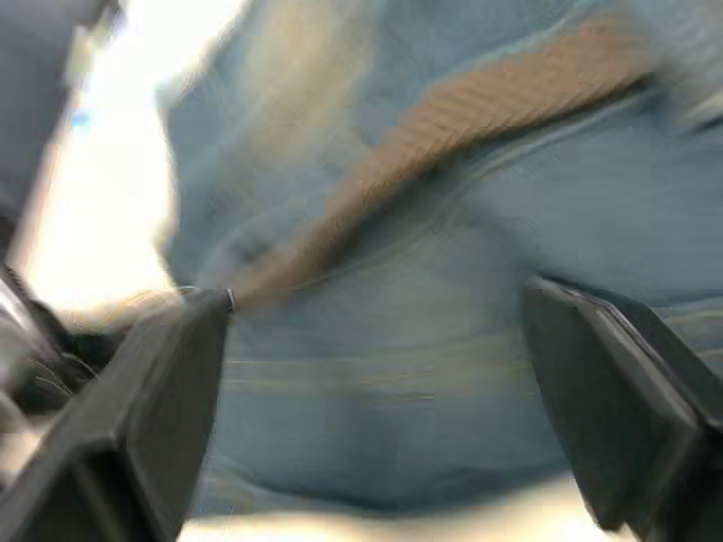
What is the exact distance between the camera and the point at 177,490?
0.069 m

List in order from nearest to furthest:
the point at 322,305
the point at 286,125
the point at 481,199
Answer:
the point at 481,199 → the point at 322,305 → the point at 286,125

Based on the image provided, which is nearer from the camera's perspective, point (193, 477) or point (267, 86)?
point (193, 477)

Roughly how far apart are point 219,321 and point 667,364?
0.081 m

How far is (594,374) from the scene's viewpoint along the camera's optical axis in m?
0.071

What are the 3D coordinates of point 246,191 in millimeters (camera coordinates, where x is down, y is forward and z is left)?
(-33, 195, 50)

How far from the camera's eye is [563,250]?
0.300ft

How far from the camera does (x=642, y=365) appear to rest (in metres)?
0.063

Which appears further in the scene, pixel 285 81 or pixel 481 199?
pixel 285 81

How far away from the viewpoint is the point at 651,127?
3.41 inches

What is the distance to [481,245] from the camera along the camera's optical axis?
0.107 m

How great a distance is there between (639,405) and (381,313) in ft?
0.239

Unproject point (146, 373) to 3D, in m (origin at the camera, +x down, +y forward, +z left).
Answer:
(0.016, 0.065, 0.032)

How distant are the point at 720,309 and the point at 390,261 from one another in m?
0.072

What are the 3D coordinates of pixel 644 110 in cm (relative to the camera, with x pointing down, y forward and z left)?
(-3.1, 8.7, -5.7)

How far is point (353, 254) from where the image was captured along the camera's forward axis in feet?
0.419

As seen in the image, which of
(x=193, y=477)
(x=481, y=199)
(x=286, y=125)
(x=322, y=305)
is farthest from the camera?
(x=286, y=125)

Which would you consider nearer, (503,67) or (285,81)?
(503,67)

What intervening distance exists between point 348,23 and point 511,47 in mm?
89

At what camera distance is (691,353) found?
0.205ft

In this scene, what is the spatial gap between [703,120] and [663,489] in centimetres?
6.6

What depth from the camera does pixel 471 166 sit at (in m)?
0.102
